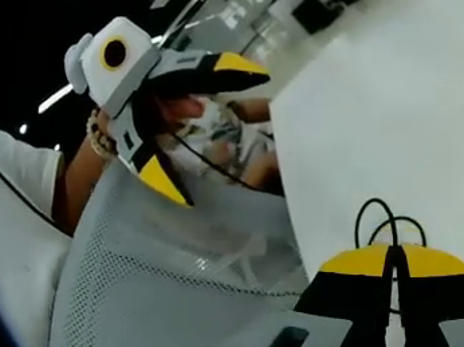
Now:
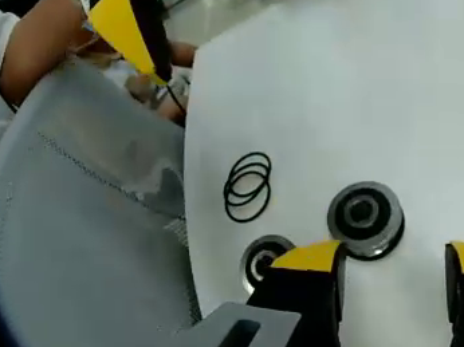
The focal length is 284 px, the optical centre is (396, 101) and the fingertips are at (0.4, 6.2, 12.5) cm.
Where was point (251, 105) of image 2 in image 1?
[338, 150]
